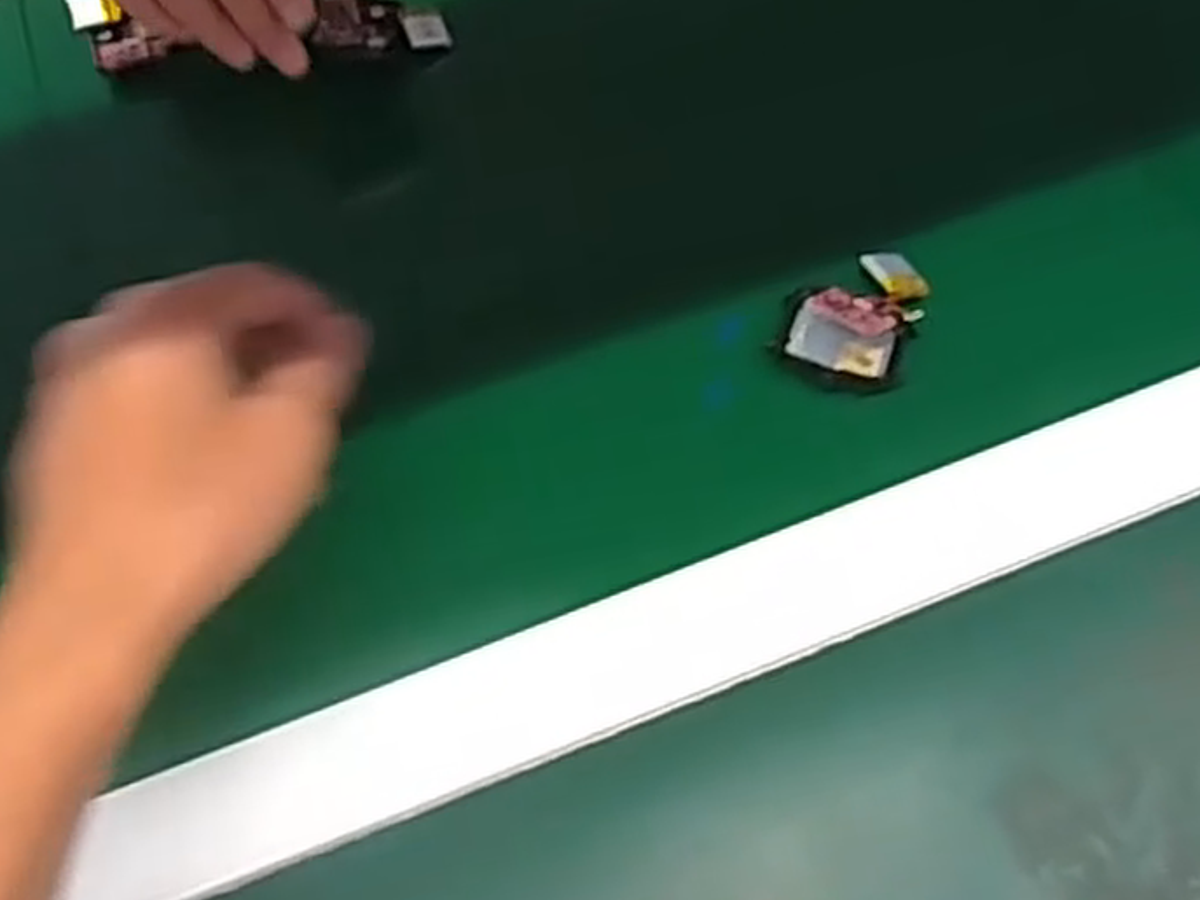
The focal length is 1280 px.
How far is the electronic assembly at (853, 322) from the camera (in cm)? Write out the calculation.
Edge pixels: (886, 252), (824, 383)
True span ≈ 5.3 cm
Apparent span = √((886 - 824)² + (383 - 252)²) = 145 px
Distance = focal length × true span / apparent span = 1280 × 5.3 / 145 = 46.8 cm
